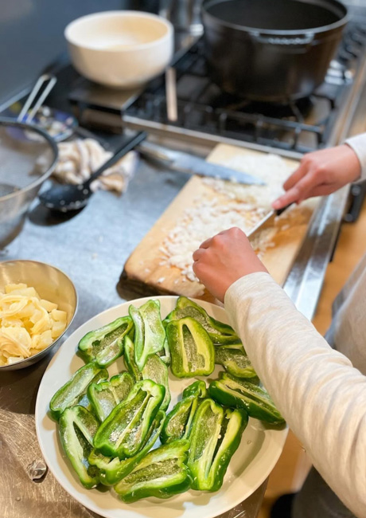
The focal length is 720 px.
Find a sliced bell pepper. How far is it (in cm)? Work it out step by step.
Location: (213, 443)
Edges: (201, 490), (221, 406)
Size in the image = √((221 - 201)² + (490 - 406)²) = 86 px
Real size ≈ 10.0 cm
Distance = focal length × real size / size in the image = 720 × 10.0 / 86 = 83.7 cm
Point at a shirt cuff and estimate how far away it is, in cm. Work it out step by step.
Location: (245, 288)
Edges: (225, 308), (268, 273)
Size in the image = √((268 - 225)² + (308 - 273)²) = 55 px
Real size ≈ 6.7 cm
Distance = focal length × real size / size in the image = 720 × 6.7 / 55 = 87.7 cm
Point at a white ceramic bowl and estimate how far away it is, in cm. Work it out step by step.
Location: (120, 47)
Edges: (68, 46), (173, 47)
Size in the image = √((173 - 68)² + (47 - 46)²) = 105 px
Real size ≈ 19.4 cm
Distance = focal length × real size / size in the image = 720 × 19.4 / 105 = 133.0 cm
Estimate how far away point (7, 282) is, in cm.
98.0
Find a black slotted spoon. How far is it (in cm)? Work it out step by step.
Location: (83, 189)
Edges: (48, 208), (146, 135)
Size in the image = √((146 - 48)² + (208 - 135)²) = 122 px
Real size ≈ 19.9 cm
Distance = focal length × real size / size in the image = 720 × 19.9 / 122 = 117.4 cm
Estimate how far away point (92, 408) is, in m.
0.862
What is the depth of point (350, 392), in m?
0.766
